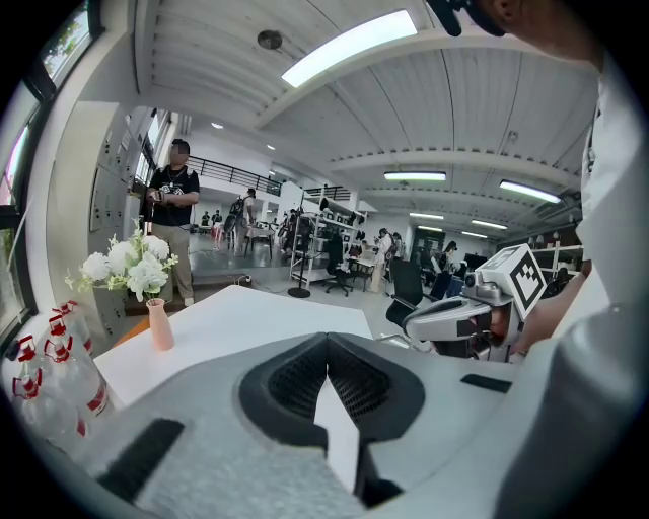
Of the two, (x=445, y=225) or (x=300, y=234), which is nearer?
(x=300, y=234)

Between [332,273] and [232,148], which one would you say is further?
[232,148]

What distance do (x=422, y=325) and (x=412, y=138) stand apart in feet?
9.671

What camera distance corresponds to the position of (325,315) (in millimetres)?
665

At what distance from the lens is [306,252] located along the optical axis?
3239 mm

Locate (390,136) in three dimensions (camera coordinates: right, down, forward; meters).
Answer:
(1.091, -1.962, 2.003)

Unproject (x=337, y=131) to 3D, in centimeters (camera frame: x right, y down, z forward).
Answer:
(22.5, -213.5, 217.8)

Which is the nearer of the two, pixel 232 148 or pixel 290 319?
pixel 290 319

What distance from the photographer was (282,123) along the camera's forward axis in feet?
6.712

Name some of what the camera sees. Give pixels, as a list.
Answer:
- person (171, 219)

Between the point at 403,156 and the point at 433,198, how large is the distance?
2064 millimetres

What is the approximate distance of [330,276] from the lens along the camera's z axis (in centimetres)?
356.0

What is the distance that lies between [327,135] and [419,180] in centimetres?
254.7

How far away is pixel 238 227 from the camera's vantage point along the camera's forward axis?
3.136 meters

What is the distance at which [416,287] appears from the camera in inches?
60.86

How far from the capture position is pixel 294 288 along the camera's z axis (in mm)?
2776

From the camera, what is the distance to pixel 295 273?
3.278 meters

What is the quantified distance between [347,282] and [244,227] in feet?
9.228
